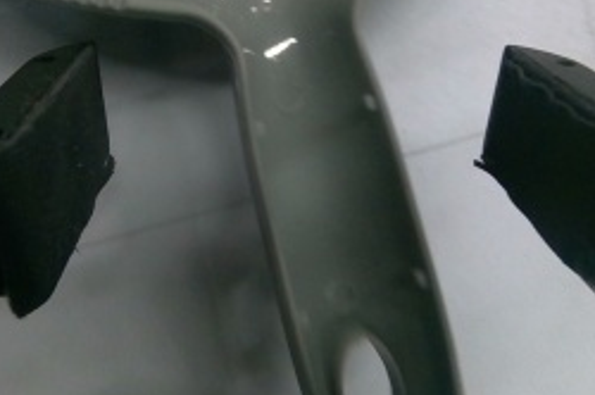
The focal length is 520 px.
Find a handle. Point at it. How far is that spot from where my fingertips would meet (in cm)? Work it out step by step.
Where the fingertips would meet: at (289, 101), depth ≈ 10.8 cm
Handle: at (341, 227), depth ≈ 8.9 cm
Ahead = object depth - fingertip depth = 8.9 - 10.8 = -1.9 cm
Right of the fingertips ≈ 0.8 cm
Down from the fingertips ≈ 2.2 cm
Straight-line distance = √(ahead² + right² + down²) = √((-1.9)² + 0.8² + 2.2²) = 3.0 cm
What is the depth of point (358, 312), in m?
0.085
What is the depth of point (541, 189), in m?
0.090
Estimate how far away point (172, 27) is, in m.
0.121
